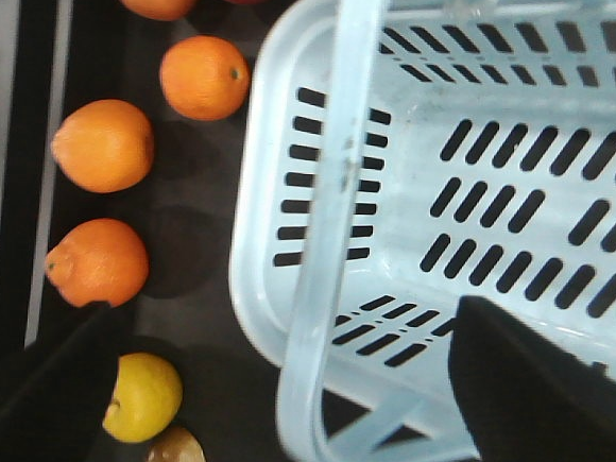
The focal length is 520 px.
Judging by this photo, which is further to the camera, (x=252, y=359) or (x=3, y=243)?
(x=3, y=243)

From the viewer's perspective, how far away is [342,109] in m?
0.14

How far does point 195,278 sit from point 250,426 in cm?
14.3

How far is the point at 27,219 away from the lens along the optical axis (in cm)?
61.0

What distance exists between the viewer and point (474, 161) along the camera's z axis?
0.36 metres

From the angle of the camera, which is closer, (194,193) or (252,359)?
(252,359)

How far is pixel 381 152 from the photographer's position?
36.9 centimetres

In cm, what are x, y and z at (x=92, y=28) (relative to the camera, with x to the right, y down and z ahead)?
(-22.0, -20.8, 52.7)

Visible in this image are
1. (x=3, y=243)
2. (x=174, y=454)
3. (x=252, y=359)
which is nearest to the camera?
(x=252, y=359)

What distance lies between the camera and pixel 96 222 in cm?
51.9

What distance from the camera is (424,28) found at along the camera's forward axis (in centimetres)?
25.5

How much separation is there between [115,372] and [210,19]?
17.65 inches

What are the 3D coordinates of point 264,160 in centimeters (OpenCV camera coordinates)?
(-2.3, -3.8, 28.3)

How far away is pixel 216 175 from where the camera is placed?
495 mm

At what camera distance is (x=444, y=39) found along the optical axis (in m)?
0.26

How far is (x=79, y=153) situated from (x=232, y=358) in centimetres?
23.7

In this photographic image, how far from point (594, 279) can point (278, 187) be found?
0.20m

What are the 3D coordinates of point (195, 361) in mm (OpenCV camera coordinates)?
(-109, 127, 516)

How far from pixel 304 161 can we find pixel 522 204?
5.78 inches

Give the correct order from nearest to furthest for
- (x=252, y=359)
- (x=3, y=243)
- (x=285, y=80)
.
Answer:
(x=285, y=80)
(x=252, y=359)
(x=3, y=243)

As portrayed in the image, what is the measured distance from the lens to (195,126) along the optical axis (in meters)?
0.51

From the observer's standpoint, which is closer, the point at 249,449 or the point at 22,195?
the point at 249,449

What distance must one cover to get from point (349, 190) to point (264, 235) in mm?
150
